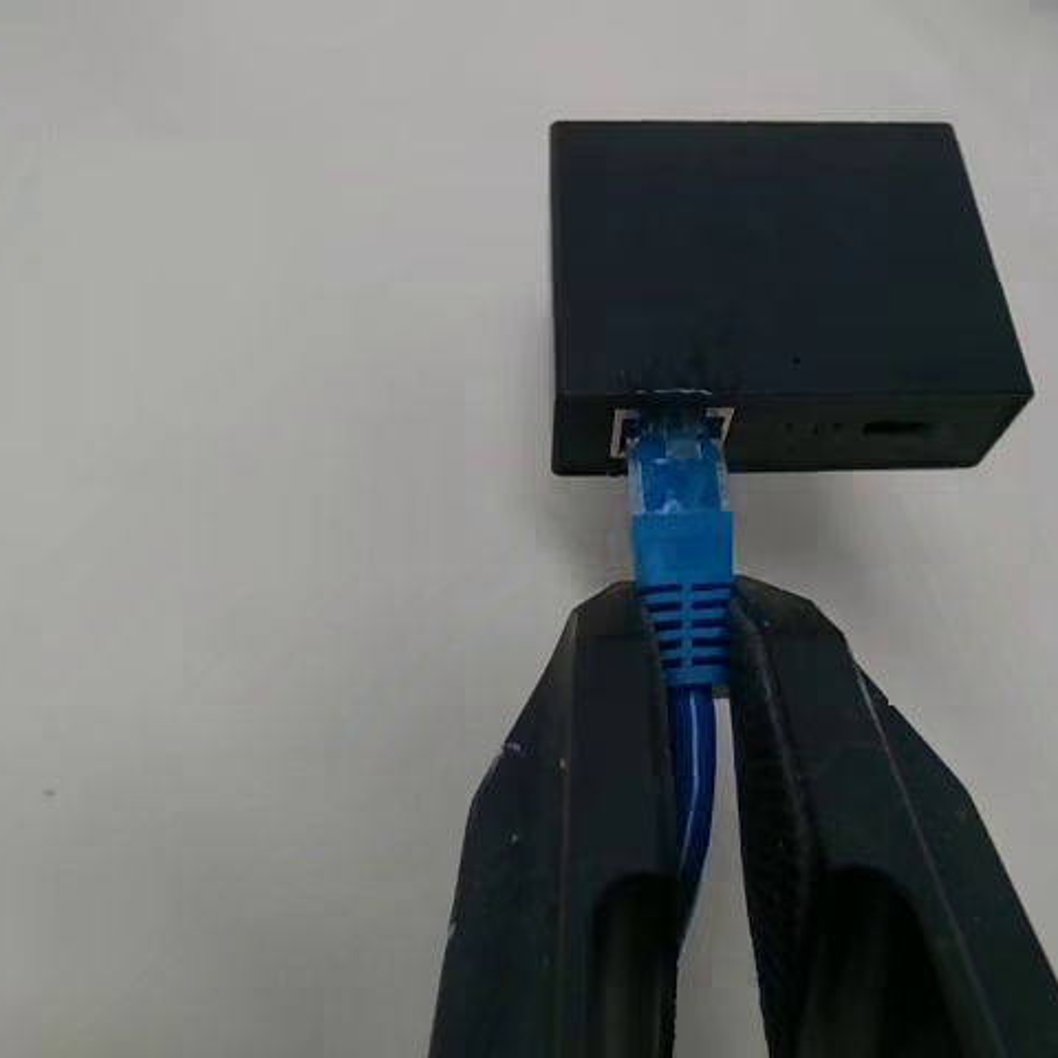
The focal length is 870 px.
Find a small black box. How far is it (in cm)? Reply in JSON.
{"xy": [790, 276], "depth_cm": 10.2}
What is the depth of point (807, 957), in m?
0.063
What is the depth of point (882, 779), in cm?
6.5
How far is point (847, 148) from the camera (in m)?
0.110
